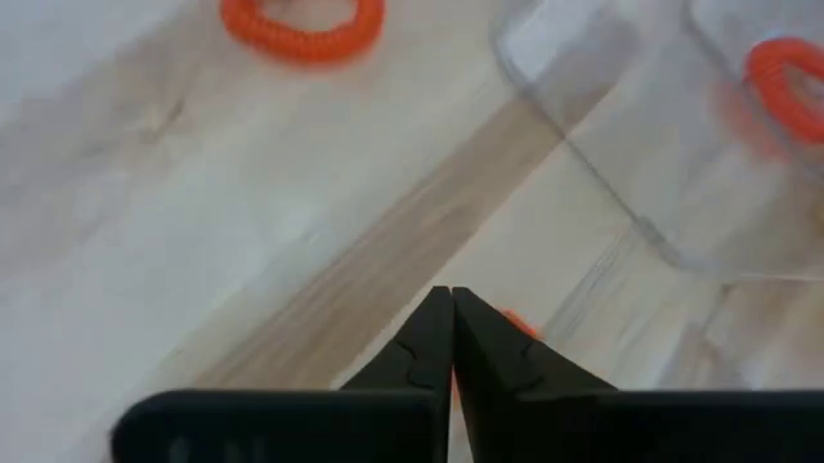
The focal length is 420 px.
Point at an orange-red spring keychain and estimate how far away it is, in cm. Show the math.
Position in the image: (310, 46)
Edge pixels: (229, 32), (379, 32)
Span in the image = 379 − 229 = 150 px
Actual span ≈ 5.4 cm
Depth = focal length × actual span ÷ span in the image = 420 × 5.4 ÷ 150 = 15.1 cm
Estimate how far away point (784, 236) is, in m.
0.190
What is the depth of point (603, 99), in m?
0.178
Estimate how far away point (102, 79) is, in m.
0.135
